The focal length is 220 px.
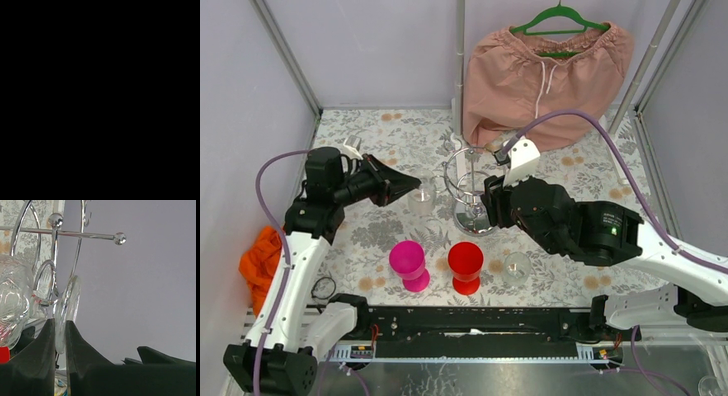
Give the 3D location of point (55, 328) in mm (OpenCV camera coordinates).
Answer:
(-25, 17, 121)

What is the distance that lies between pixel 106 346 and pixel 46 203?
0.609 meters

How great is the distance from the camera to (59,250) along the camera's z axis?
2.967 feet

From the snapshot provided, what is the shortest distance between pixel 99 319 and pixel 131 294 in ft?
0.535

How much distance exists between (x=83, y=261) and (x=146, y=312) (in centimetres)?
32.5

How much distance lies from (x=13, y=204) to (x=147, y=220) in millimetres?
509

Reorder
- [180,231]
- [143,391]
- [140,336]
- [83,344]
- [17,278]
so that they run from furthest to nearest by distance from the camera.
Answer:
[140,336], [180,231], [17,278], [83,344], [143,391]

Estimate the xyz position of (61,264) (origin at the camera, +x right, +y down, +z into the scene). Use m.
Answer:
(-0.157, -0.142, 0.914)

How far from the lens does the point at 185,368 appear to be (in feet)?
0.120

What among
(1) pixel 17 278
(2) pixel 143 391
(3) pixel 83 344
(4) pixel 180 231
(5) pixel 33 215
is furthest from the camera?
(4) pixel 180 231

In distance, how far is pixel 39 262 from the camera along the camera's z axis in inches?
27.97

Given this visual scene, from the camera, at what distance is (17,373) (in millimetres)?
34

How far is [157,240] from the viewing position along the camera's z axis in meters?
0.836

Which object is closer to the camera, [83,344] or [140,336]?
[83,344]

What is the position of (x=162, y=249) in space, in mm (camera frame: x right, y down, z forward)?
(232, -178, 838)

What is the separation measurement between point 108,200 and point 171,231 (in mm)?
261

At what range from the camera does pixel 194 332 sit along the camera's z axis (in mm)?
862

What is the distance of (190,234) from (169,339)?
1.298 ft

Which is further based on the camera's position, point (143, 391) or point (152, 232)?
point (152, 232)

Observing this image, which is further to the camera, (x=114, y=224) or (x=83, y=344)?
(x=114, y=224)

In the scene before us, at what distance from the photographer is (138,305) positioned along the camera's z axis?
0.884m

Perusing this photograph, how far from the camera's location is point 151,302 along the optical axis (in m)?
0.873

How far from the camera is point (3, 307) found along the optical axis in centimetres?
13.0
